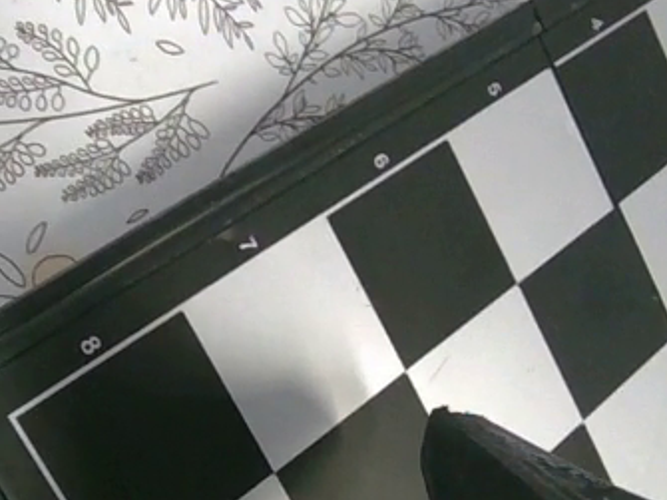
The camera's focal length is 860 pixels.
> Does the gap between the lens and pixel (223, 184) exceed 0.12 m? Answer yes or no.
yes
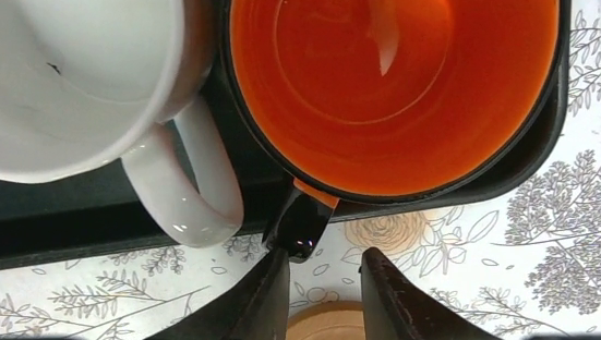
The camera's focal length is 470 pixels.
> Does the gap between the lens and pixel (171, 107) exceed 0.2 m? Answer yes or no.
no
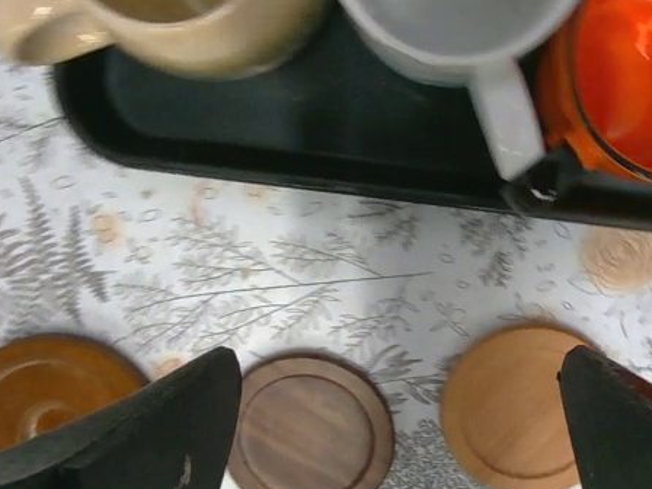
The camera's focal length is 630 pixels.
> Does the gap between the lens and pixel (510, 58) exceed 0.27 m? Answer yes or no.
no
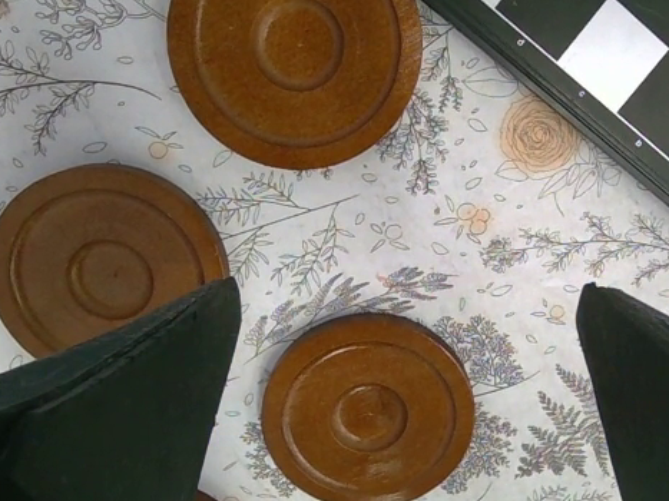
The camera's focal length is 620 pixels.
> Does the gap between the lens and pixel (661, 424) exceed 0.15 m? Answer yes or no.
no
